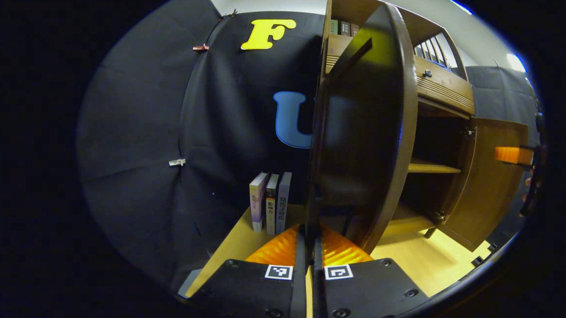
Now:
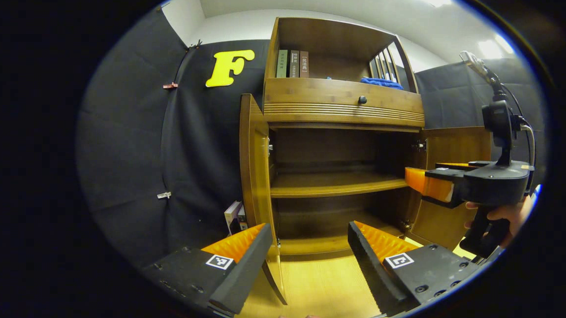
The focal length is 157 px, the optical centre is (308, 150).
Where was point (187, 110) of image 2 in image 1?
[217, 71]
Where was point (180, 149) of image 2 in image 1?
[203, 112]
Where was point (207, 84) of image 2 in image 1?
[242, 47]
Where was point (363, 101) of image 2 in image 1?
[429, 75]
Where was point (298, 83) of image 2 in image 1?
hidden
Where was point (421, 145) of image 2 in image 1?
[470, 132]
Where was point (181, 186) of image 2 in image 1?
[199, 153]
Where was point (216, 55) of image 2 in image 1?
[254, 22]
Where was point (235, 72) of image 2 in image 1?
[275, 38]
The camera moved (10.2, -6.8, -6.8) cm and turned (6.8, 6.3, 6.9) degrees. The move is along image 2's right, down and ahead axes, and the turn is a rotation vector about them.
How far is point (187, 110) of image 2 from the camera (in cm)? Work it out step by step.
In image 1: (217, 71)
Lens distortion: too large to triangulate
Depth by eye: about 67.8 cm
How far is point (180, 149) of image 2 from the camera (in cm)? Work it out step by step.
In image 1: (203, 112)
Lens distortion: too large to triangulate
Depth by eye: about 67.0 cm
